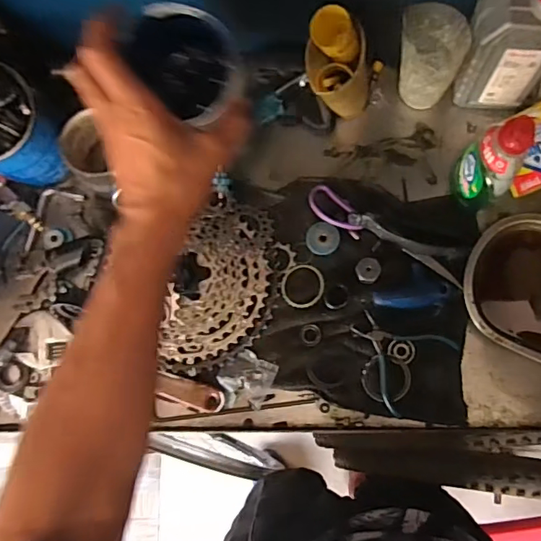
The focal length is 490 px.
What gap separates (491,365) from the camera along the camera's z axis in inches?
20.23

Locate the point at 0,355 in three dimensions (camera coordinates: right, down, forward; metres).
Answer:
(-0.279, 0.096, 0.599)

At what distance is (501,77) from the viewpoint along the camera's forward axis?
488mm

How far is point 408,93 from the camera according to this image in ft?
1.766

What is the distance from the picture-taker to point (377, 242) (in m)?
0.551

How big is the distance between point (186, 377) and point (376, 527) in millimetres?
263

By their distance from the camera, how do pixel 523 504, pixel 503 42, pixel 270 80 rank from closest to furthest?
1. pixel 503 42
2. pixel 270 80
3. pixel 523 504

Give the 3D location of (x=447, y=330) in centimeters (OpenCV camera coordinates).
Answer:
(19.9, 6.7, 51.4)

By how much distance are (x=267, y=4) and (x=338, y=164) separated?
0.172 metres

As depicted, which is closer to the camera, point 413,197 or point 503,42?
point 503,42

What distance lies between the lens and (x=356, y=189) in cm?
56.2

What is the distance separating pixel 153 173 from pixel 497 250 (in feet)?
1.160

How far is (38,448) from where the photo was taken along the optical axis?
0.339 metres

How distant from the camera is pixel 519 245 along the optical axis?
50.9 cm

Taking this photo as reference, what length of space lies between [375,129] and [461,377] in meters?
0.312

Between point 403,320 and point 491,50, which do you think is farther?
point 403,320

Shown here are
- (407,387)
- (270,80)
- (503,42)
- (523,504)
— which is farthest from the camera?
(523,504)

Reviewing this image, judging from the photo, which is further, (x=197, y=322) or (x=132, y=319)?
(x=197, y=322)

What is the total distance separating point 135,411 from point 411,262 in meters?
0.318

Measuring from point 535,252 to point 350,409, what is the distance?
0.273m

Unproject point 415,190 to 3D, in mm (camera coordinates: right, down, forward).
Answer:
(173, -92, 558)

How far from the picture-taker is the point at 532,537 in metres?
0.883

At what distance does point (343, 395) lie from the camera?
1.730 feet
